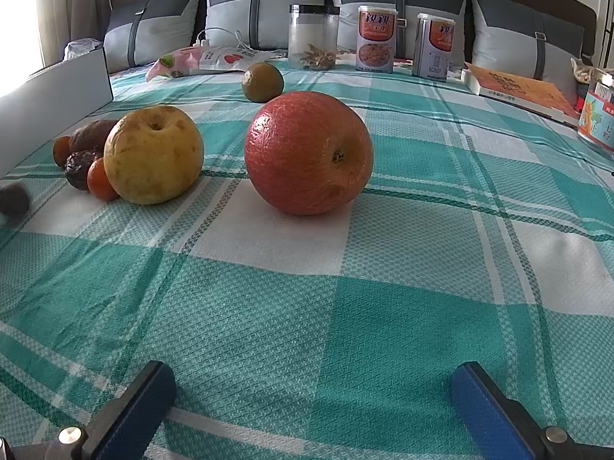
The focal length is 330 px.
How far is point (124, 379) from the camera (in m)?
0.106
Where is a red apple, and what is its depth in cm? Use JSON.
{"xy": [308, 152], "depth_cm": 14.1}
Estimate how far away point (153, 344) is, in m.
0.118
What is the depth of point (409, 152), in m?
0.240
